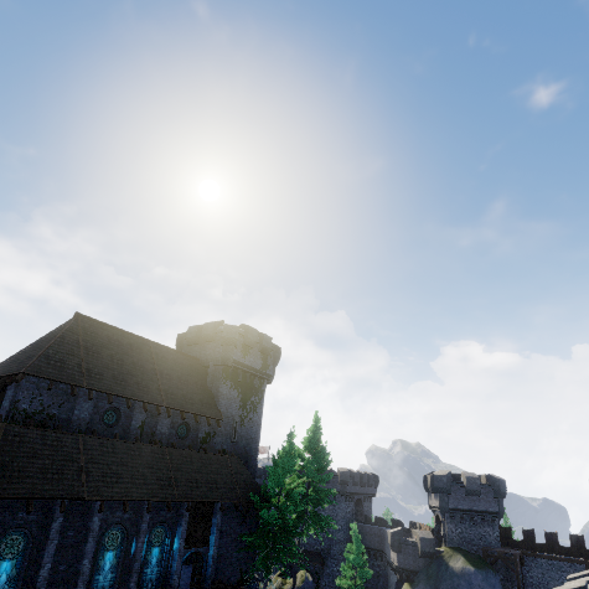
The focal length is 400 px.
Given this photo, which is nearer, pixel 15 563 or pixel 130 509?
pixel 15 563

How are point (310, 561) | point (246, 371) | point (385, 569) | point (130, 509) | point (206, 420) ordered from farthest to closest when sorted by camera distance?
point (310, 561) → point (385, 569) → point (246, 371) → point (206, 420) → point (130, 509)

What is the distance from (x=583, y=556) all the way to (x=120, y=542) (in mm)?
40080

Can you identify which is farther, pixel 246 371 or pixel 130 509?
pixel 246 371

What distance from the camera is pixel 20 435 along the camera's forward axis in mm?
19081

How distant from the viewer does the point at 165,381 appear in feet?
98.0

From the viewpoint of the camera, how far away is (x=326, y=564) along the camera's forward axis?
4890 centimetres

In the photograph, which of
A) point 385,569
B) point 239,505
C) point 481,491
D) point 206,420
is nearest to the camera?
point 239,505

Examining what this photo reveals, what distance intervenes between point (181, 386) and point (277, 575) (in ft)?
55.6

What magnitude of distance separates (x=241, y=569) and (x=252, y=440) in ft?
34.3

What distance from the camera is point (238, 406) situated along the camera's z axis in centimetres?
3466

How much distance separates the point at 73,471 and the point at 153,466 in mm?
5170

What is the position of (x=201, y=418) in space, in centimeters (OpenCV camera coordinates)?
(-744, 1013, 3065)

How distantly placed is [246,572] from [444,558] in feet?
67.3

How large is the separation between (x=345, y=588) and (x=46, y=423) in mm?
31187

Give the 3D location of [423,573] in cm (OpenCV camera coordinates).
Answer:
(1215, 2661, 3505)

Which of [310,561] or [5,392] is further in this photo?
[310,561]

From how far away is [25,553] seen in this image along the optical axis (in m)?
17.1

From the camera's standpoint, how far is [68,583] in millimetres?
18070

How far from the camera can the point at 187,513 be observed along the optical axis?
23.9 m

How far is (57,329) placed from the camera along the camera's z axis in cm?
2670

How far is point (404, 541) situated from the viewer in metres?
38.0

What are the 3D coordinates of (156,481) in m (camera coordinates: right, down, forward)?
(-8.50, 11.71, 23.30)
